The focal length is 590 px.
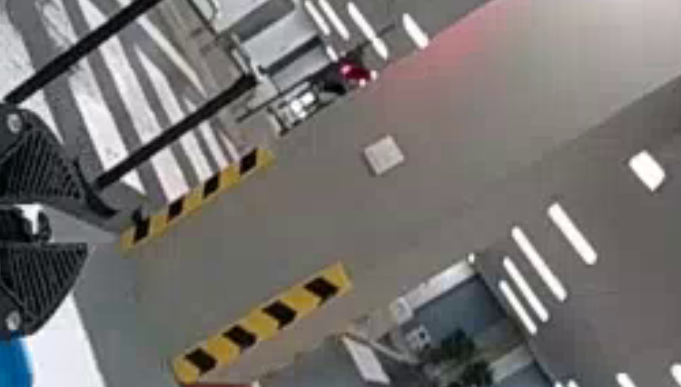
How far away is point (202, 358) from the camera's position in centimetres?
230.4

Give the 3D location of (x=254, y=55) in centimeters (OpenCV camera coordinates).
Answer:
(-160.6, -252.8, 1089.2)

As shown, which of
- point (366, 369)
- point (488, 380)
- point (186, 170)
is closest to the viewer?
point (186, 170)

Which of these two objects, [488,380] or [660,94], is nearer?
[660,94]

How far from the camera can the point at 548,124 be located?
2261mm

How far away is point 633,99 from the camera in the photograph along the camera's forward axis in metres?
2.21

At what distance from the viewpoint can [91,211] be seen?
2458mm

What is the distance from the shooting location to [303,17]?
35.602ft

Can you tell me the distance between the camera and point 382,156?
2.37 m

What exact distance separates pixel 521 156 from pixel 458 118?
0.28m

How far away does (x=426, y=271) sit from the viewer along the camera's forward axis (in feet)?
9.01

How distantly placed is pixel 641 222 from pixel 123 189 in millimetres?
3744

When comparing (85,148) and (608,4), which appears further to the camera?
(85,148)

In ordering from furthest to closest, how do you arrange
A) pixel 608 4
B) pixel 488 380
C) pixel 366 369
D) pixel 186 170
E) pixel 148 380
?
pixel 488 380 > pixel 366 369 > pixel 186 170 > pixel 608 4 > pixel 148 380

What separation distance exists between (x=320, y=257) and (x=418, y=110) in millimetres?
700

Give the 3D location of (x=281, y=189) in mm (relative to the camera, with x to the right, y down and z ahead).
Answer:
(-247, -15, 2432)

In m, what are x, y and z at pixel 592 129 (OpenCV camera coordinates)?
(0.885, -0.225, 2.228)

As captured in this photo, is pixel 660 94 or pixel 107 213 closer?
pixel 660 94

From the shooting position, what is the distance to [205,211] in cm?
248.5

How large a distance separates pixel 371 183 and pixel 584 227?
4167 mm

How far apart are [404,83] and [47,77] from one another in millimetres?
1358

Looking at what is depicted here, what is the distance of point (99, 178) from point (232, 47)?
815.8cm

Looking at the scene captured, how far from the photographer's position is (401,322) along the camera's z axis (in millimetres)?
11064
